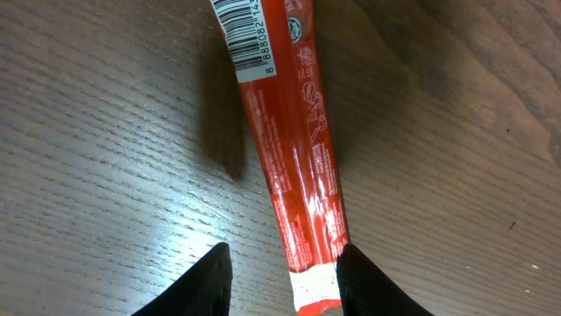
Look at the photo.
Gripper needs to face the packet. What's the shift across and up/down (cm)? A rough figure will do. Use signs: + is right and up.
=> 0, 7
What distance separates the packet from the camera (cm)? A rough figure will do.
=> 9
